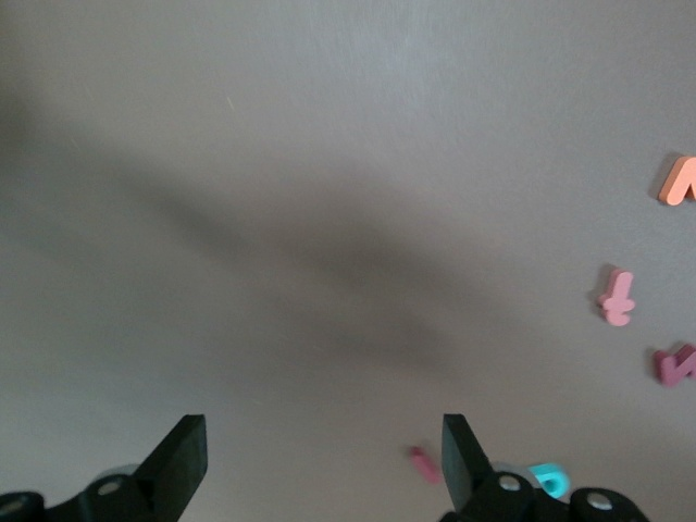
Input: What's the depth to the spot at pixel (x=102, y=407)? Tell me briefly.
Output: Its depth is about 28.0 centimeters.
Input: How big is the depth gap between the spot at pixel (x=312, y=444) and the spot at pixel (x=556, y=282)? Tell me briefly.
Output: 4.2 centimeters more distance.
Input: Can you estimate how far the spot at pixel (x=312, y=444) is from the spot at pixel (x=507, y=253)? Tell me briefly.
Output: I get 17.7 centimeters.
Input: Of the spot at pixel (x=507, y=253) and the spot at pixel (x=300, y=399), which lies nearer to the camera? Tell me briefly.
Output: The spot at pixel (x=507, y=253) is closer.
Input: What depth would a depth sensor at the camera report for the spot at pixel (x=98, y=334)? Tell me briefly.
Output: That's 26.2 centimeters.
